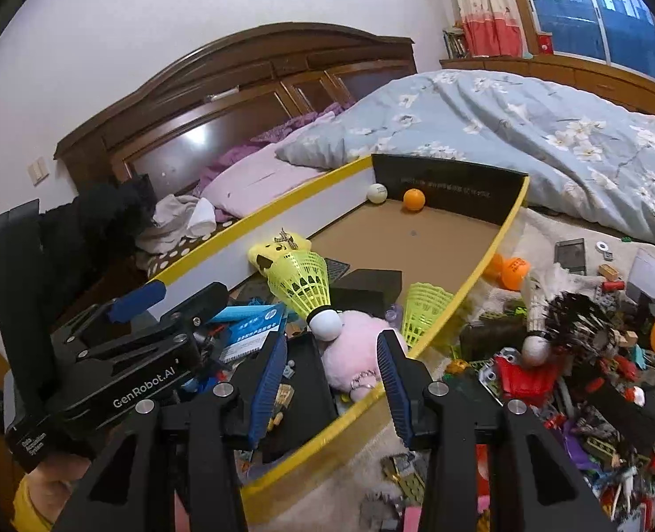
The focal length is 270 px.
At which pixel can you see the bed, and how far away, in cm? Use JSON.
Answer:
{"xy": [531, 117], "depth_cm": 41.9}

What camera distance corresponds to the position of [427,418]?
6.7cm

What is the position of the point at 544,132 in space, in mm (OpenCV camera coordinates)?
(467, -293, 392)

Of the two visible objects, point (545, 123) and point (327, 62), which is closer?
point (545, 123)

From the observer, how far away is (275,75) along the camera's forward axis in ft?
3.250

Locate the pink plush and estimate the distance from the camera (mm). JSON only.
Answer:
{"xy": [355, 355], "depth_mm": 203}

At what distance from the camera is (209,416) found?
6.4 centimetres

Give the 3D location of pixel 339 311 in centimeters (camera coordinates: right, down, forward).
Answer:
(1.1, 4.3, 25.8)

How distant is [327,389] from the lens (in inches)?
7.05

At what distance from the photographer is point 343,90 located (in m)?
1.125

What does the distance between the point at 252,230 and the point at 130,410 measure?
34.6cm

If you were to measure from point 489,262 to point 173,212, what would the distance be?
788 mm

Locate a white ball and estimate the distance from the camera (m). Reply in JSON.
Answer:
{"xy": [376, 193], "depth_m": 0.511}

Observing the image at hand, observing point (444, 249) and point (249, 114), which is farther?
point (249, 114)

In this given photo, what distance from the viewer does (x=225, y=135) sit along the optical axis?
87.5 cm

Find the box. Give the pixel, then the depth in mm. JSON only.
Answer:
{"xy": [487, 258], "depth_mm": 196}

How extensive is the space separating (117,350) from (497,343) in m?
0.266

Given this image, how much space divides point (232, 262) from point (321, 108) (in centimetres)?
96.3

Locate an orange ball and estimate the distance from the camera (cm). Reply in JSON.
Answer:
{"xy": [414, 199], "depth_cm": 45.1}

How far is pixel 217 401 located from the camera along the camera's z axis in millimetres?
71

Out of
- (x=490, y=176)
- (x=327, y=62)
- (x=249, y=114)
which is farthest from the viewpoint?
(x=327, y=62)

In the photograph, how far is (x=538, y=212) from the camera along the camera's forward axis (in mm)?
366

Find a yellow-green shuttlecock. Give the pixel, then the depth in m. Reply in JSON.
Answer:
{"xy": [304, 285], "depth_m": 0.236}
